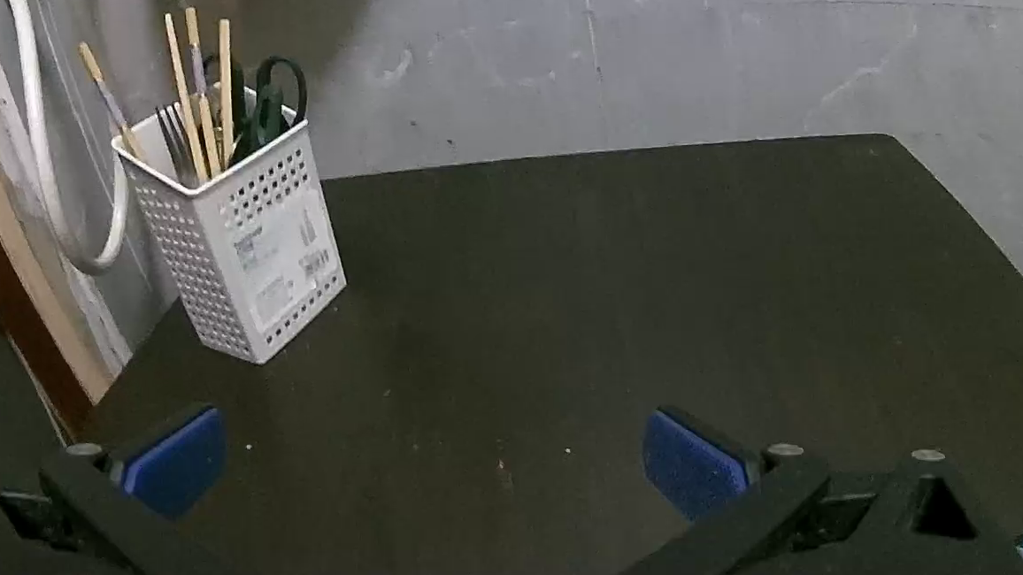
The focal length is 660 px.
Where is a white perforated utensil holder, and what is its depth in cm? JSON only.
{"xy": [246, 241], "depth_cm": 41.4}
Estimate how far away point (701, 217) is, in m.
0.50
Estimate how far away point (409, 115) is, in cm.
65.9
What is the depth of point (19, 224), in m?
0.66
